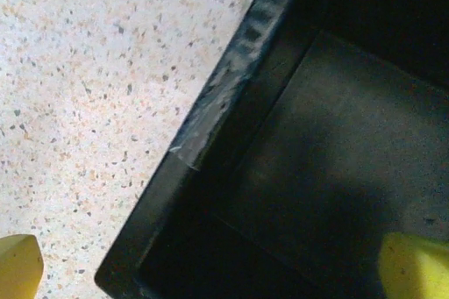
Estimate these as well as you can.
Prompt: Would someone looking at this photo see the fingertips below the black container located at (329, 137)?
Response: yes

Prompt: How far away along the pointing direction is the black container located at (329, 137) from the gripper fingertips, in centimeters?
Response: 6.5 centimeters

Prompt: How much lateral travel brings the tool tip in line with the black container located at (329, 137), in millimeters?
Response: right: 54 millimeters

